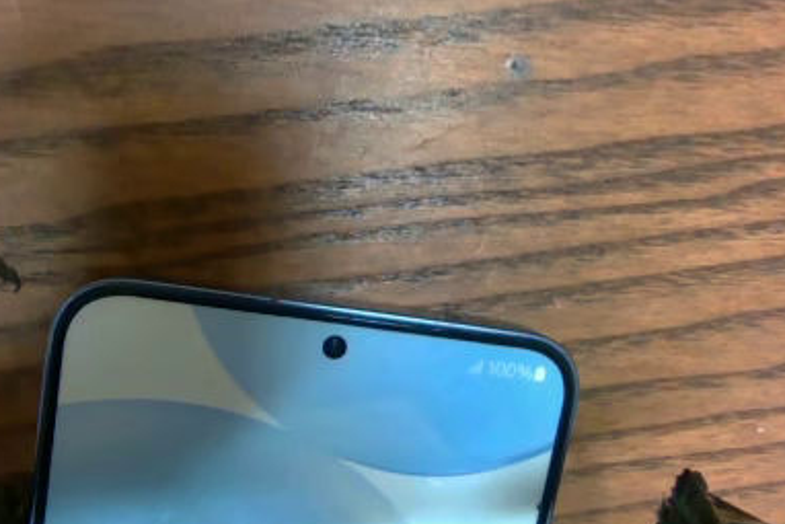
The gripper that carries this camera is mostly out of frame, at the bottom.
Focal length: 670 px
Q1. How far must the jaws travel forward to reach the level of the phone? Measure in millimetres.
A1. 8 millimeters.

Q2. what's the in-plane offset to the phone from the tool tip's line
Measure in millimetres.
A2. Left by 7 millimeters, then up by 4 millimeters.

